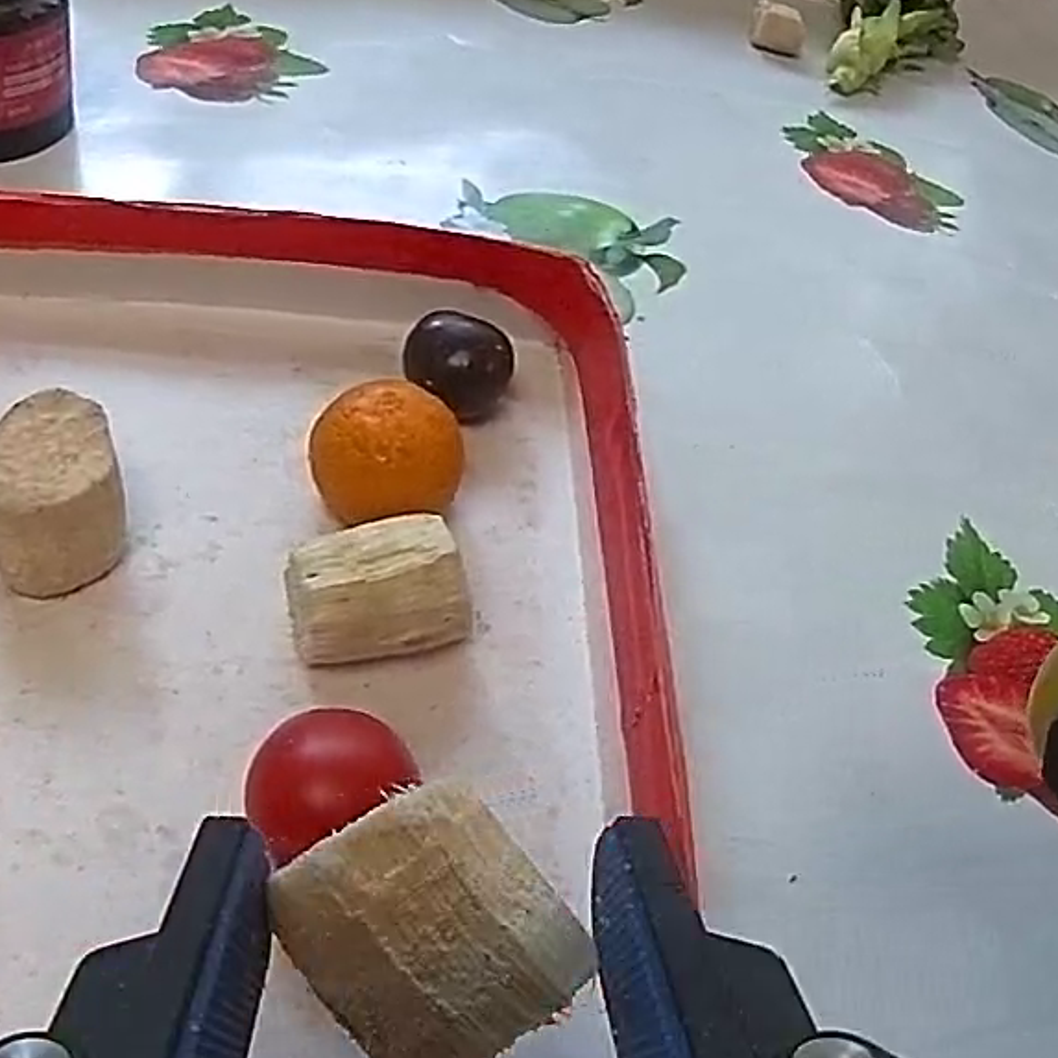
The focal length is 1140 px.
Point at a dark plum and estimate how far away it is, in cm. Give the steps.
Position in the image: (458, 362)
Opposite edges: (415, 326), (505, 392)
Size in the image = √((505 - 415)² + (392 - 326)²) = 112 px
Physical size ≈ 2.8 cm
Depth = focal length · physical size / size in the image = 1140 · 2.8 / 112 = 28.5 cm
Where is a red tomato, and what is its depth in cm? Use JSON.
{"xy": [329, 778], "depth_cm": 19.2}
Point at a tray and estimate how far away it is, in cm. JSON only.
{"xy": [634, 529], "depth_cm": 24.5}
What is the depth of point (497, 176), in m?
0.38
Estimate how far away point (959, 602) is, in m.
0.28
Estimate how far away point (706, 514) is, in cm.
28.6
